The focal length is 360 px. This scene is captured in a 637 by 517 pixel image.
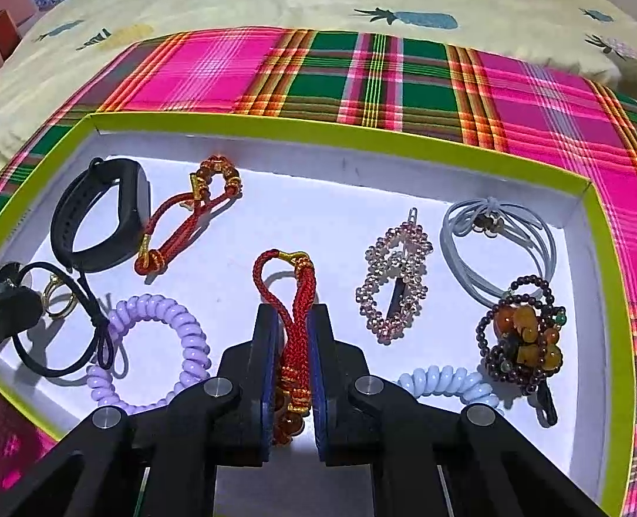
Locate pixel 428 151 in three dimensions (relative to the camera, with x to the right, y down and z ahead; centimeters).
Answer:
(4.8, -4.6, 14.7)

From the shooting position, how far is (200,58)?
0.26 meters

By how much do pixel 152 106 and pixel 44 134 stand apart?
0.335ft

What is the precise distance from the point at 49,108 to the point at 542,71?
23.58 inches

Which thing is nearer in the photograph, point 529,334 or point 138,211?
point 529,334

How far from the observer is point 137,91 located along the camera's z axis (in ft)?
0.79

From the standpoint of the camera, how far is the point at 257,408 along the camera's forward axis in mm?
77

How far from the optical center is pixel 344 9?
49.8 cm

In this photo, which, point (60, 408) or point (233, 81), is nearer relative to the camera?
point (60, 408)

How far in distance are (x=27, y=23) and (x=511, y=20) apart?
1.56 meters

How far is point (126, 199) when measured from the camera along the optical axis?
149 mm

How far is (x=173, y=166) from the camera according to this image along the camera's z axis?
18.3 centimetres

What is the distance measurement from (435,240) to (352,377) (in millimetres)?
85

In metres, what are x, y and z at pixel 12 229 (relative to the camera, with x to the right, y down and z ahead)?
(-0.161, -0.011, 0.140)

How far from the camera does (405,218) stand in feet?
0.52

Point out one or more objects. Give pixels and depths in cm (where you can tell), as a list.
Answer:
- tray (339,134): 15.3 cm
- lilac coil hair tie (151,348)
- pale blue coil tie (454,387)
- black fitness band (97,221)
- red knotted bracelet (292,301)
- beaded hair clip (394,283): 14.1 cm

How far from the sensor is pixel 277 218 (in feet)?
0.53
